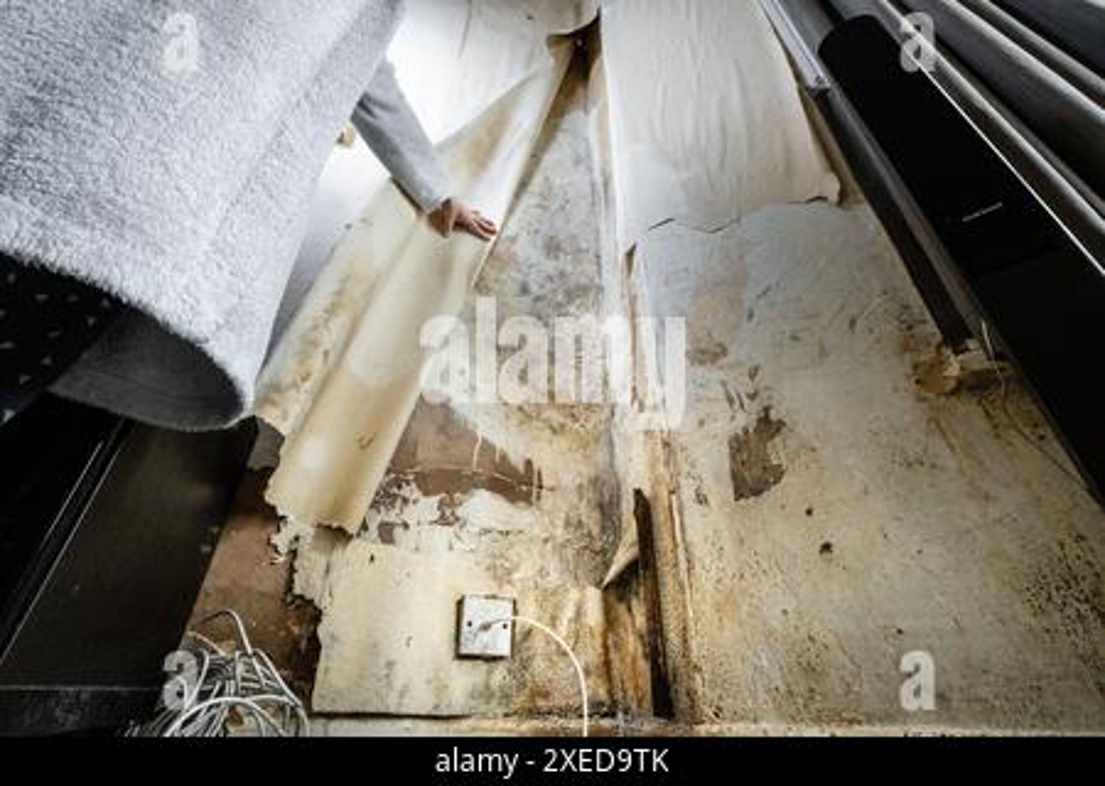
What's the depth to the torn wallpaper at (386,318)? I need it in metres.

about 1.341 m

